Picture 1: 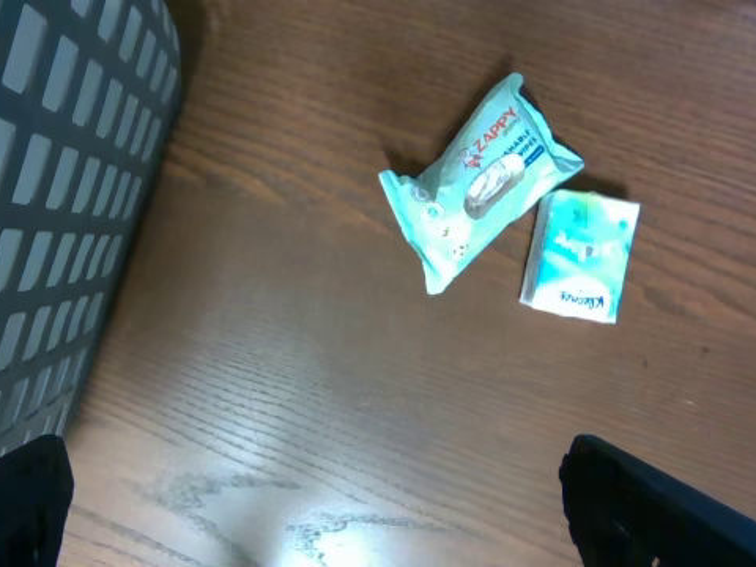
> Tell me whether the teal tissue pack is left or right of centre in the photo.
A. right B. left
A
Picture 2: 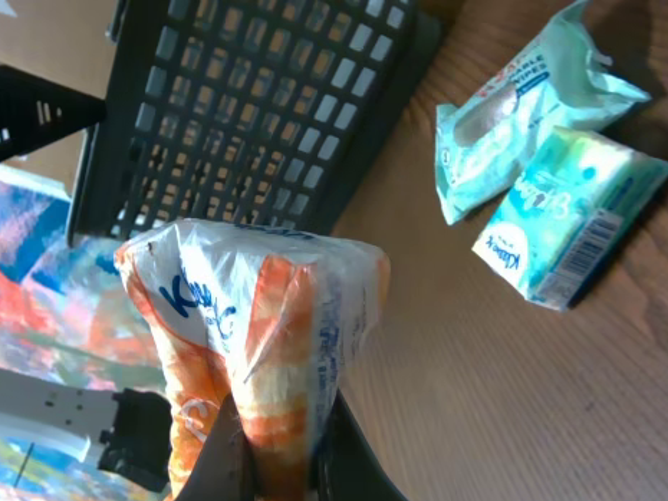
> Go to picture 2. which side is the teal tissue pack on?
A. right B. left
A
